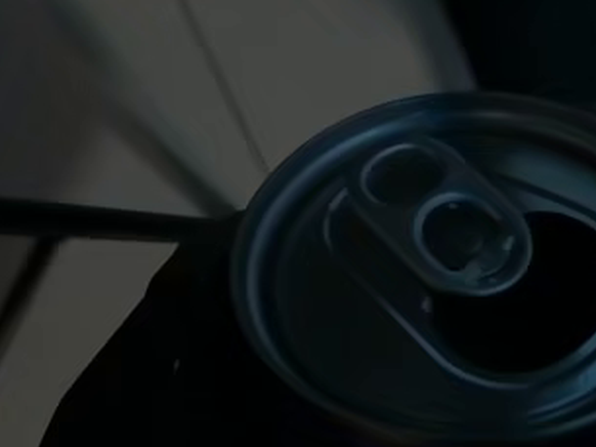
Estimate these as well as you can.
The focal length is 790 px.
The distance between the lens and the dark drink can at (x=471, y=256) is 3.0 in.
The distance from the camera to pixel (x=309, y=270) comes out to 3.1 in.
From the viewpoint of this photo, pixel (x=391, y=233) is 3.1 in away.
